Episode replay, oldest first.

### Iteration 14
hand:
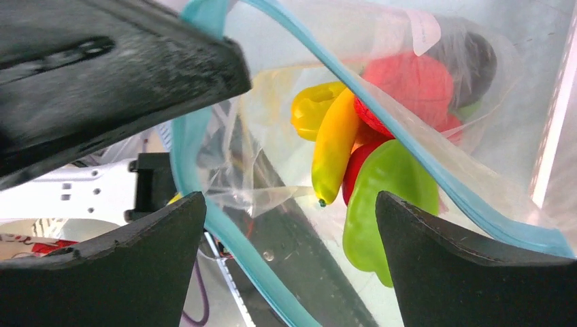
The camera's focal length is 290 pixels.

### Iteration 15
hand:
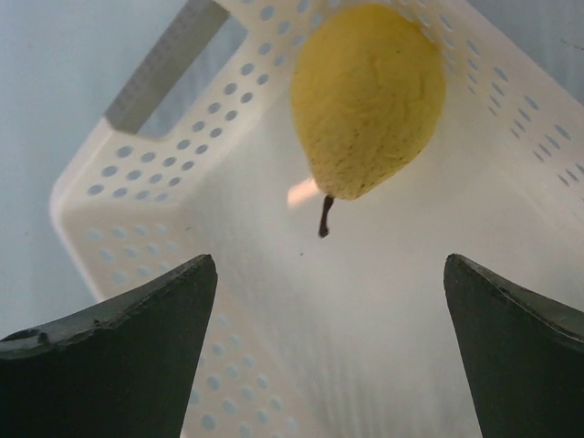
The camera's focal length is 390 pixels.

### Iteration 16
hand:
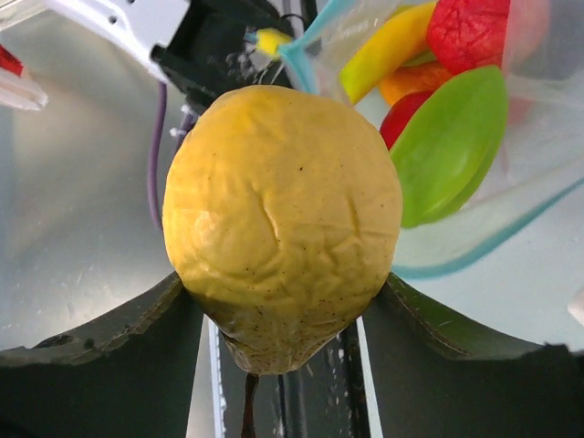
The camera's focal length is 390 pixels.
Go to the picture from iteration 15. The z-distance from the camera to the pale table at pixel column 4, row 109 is 0.389 m.

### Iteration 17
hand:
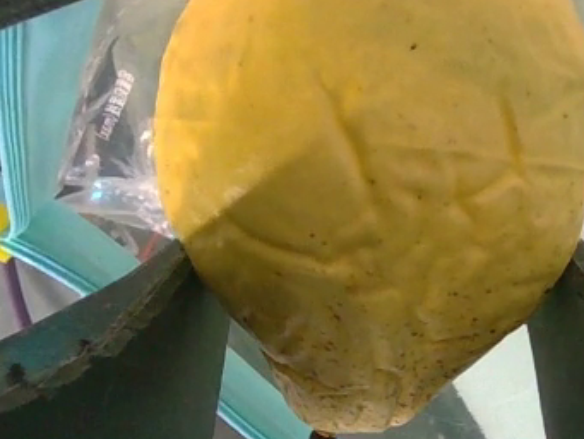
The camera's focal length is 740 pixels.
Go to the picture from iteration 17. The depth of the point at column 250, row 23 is 0.095 m.
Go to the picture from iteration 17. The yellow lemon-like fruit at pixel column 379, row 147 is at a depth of 0.092 m.
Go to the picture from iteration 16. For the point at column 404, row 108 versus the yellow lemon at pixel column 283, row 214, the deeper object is the point at column 404, row 108.
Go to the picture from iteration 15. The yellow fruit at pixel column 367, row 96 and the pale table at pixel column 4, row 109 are 0.378 m apart.
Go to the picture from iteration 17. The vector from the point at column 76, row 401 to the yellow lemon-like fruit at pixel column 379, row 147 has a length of 0.045 m.
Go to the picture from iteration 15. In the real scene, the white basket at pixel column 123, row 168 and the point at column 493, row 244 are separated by 0.203 m, point to point.
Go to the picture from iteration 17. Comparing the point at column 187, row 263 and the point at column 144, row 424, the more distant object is the point at column 187, row 263.
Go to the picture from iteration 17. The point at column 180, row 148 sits 0.106 m from the camera.
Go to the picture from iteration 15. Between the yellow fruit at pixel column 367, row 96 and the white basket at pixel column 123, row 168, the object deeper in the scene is the white basket.
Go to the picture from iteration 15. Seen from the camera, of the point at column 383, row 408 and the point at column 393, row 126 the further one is the point at column 383, row 408.
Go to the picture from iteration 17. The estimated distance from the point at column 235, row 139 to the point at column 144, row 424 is 0.037 m.
